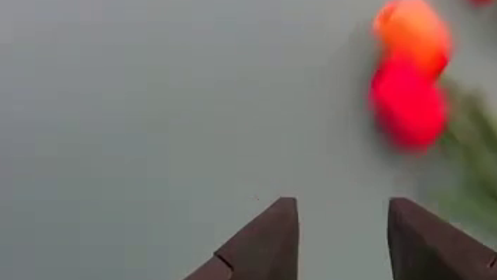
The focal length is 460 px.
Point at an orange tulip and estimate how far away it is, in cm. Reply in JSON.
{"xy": [410, 28], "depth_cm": 23.2}
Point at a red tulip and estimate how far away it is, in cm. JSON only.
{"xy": [405, 94], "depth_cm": 22.6}
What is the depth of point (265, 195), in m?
0.20
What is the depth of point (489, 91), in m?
0.29
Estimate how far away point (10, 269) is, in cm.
15.4
